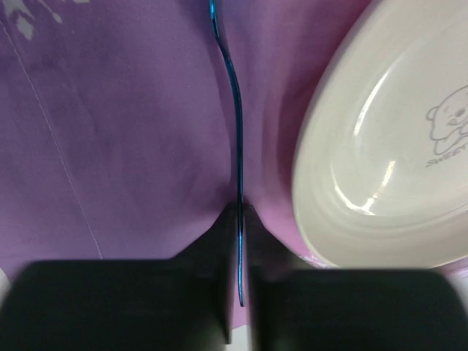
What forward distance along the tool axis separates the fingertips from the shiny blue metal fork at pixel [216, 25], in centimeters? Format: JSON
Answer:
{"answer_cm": 1.8}
